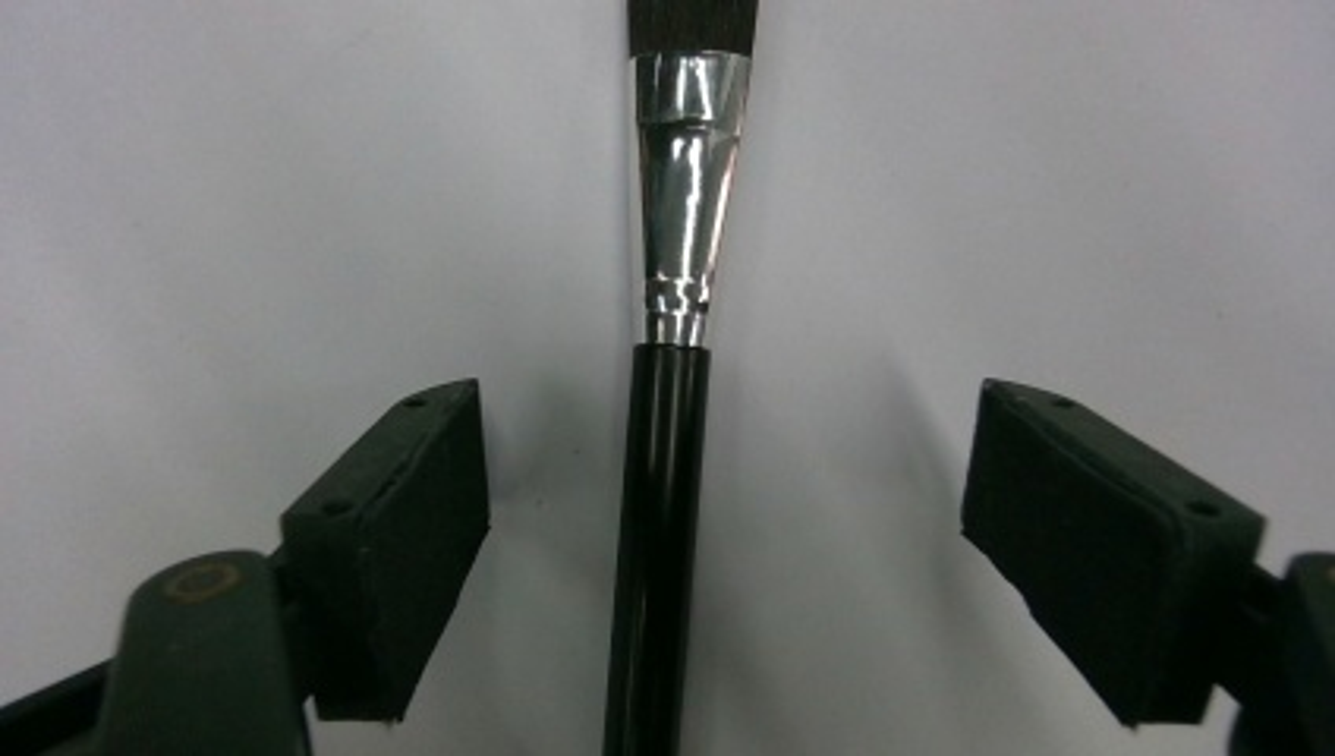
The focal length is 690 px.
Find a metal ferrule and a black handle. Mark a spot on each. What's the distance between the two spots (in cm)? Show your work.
Metal ferrule: pixel (687, 96), depth ≈ 10.4 cm
Black handle: pixel (669, 376), depth ≈ 10.1 cm
Difference in the image plane ≈ 4.3 cm
Depth difference = 10.4 - 10.1 = 0.3 cm
Total distance = √(difference in the image plane² + depth difference²) = √(4.3² + 0.3²) = 4.3 cm
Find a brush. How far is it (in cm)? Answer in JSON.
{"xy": [694, 36], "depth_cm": 10.4}
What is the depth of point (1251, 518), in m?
0.06
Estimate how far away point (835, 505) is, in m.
0.11
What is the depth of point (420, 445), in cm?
7.2
